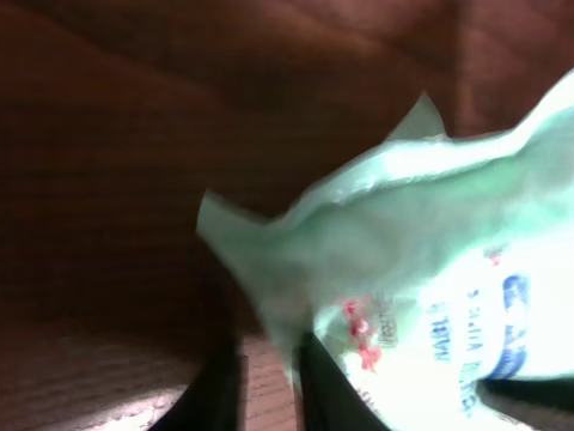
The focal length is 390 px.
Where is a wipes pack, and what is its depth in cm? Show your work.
Pixel: (445, 259)
Endpoints: (404, 119), (522, 379)
Span in the image = √((522 - 404)² + (379 - 119)²) = 286 px
True span ≈ 7.3 cm
Distance = focal length · true span / span in the image = 390 · 7.3 / 286 = 10.0 cm
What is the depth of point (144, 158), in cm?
7.6
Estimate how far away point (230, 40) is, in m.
0.078
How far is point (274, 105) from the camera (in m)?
0.086
